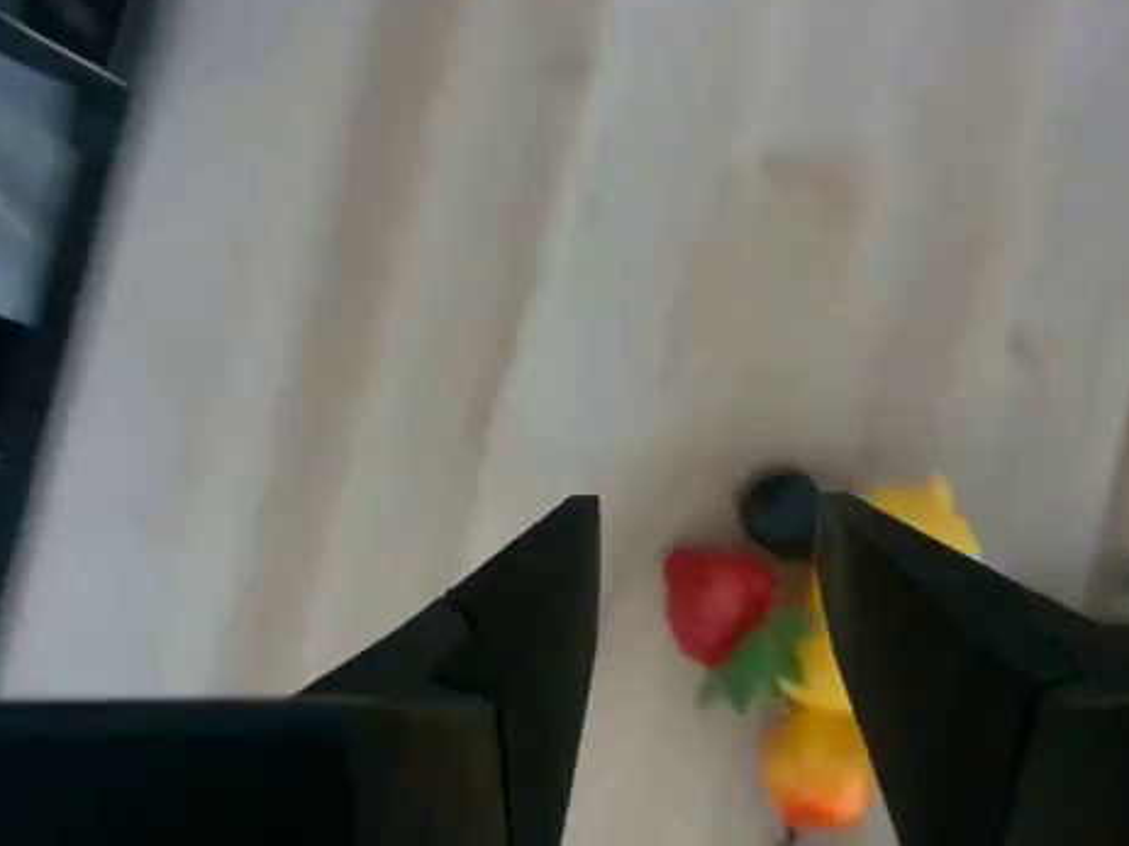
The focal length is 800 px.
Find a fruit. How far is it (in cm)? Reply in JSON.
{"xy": [818, 774], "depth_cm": 20.4}
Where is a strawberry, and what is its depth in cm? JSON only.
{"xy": [720, 581], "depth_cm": 20.9}
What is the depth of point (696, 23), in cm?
23.9
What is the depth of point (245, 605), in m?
0.24
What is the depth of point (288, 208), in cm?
24.7
